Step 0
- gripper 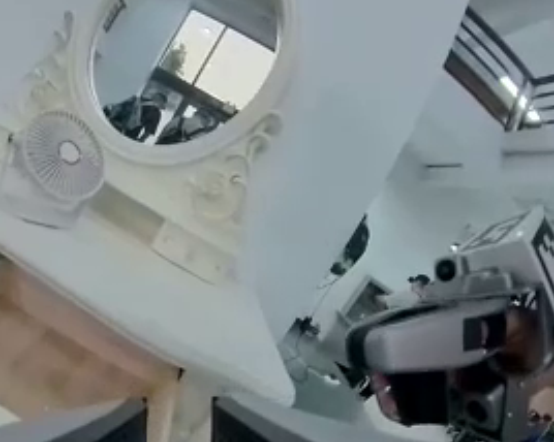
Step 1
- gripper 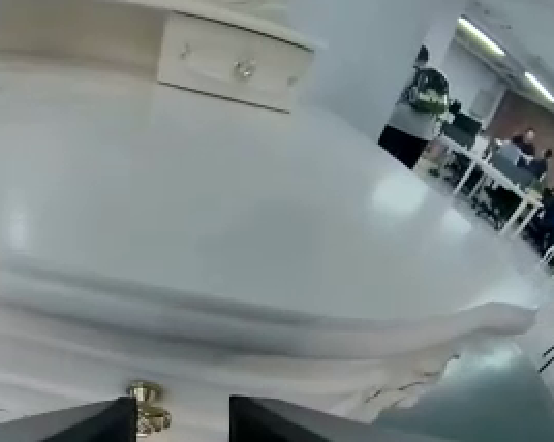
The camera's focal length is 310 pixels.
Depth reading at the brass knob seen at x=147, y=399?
Around 14.3 cm
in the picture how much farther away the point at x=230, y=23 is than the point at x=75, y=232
Around 19.6 cm
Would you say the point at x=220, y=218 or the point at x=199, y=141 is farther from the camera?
The point at x=199, y=141
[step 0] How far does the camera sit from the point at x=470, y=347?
Around 17.5 cm
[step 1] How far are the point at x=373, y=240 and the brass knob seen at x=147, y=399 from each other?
Around 15.9 cm
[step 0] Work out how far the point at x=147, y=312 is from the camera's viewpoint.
Around 38.3 cm
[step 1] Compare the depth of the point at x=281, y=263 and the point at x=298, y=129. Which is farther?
The point at x=298, y=129
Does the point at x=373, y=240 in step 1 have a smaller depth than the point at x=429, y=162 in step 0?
Yes
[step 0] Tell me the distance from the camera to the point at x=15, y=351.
Around 29.9 cm
